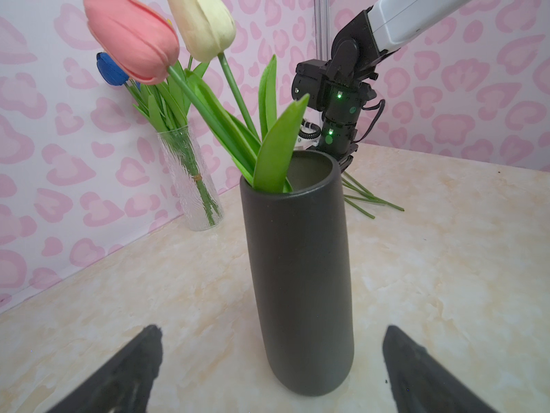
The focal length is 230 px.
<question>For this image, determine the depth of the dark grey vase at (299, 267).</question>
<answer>It's roughly 15.3 centimetres from the lens.</answer>
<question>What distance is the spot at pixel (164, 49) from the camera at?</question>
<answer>Looks like 12.3 centimetres.</answer>
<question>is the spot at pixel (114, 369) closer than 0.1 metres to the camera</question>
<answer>Yep.</answer>
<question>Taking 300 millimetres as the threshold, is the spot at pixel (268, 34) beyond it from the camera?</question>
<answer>Yep.</answer>
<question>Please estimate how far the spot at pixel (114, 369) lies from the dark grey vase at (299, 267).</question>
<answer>About 10.7 centimetres apart.</answer>
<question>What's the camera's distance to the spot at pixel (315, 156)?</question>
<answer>I'd say 17.8 centimetres.</answer>
